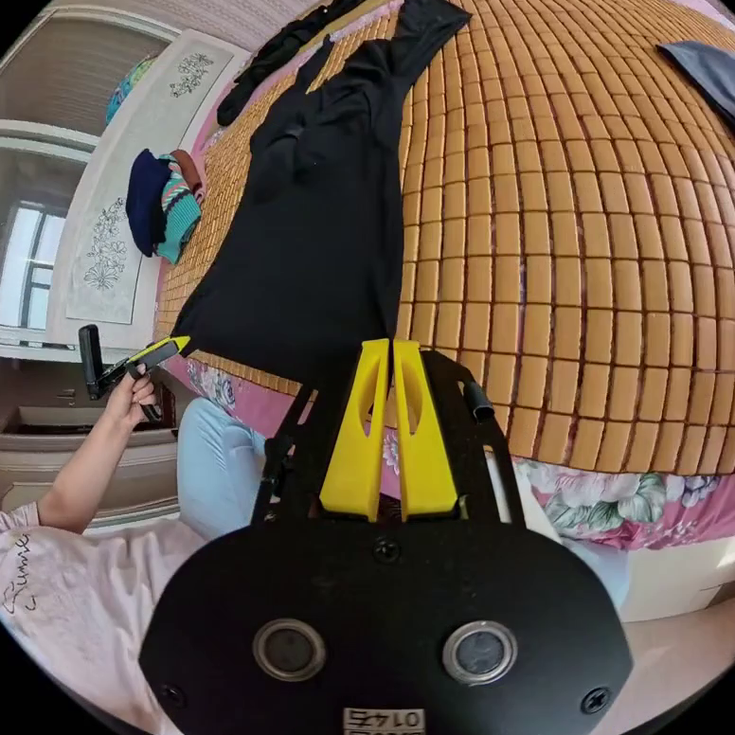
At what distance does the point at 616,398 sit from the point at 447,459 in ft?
0.554

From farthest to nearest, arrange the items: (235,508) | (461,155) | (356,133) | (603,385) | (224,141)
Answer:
1. (224,141)
2. (235,508)
3. (356,133)
4. (461,155)
5. (603,385)

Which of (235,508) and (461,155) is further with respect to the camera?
(235,508)

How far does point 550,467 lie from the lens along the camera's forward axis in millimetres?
169

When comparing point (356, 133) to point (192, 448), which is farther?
point (192, 448)

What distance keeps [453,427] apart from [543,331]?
0.476ft

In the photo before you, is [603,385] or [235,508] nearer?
[603,385]

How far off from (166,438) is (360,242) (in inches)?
116.12

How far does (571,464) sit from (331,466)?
189 millimetres

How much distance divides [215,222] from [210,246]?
7.1 cm

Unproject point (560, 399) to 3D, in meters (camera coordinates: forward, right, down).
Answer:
(0.163, 0.140, 0.026)

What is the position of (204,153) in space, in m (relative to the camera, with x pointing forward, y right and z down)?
(0.769, -0.716, -0.869)

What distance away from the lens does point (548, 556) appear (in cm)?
4.1

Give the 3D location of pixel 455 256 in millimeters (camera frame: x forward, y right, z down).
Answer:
(206, 75, -94)

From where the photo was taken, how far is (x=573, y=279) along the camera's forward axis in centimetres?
15.2

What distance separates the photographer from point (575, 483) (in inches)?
6.17

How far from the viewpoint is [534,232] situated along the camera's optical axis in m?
0.166

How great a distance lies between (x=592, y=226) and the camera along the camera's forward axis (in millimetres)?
138

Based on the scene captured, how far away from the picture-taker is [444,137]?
20.8 cm

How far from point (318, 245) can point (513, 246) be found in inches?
7.80

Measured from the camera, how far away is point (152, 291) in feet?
3.064

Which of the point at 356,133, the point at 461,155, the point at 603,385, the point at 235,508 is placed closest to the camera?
the point at 603,385

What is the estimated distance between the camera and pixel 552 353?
0.165 m
